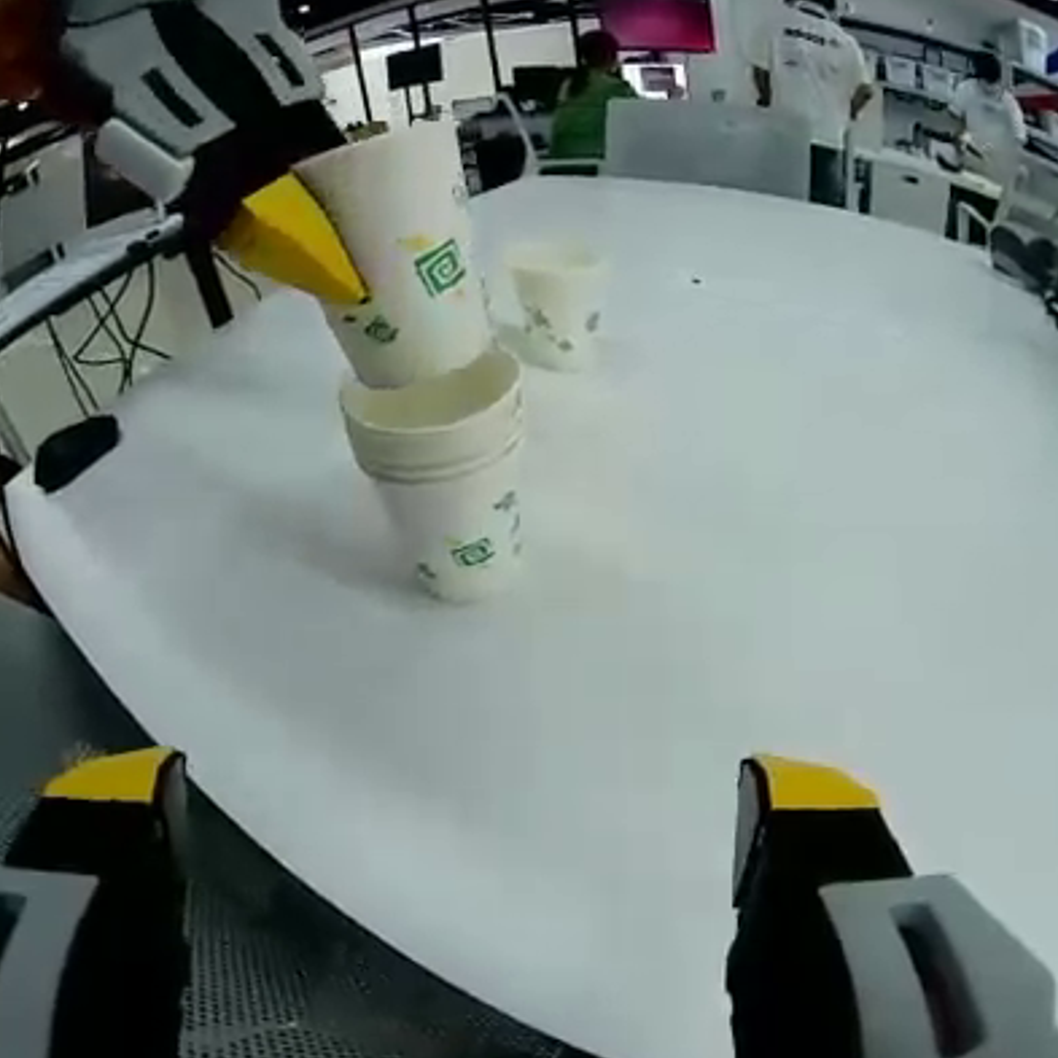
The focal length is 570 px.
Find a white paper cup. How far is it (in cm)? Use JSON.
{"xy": [558, 281], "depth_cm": 37.1}
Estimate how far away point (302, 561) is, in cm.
31.1
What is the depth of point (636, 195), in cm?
90.4
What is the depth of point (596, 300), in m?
0.389
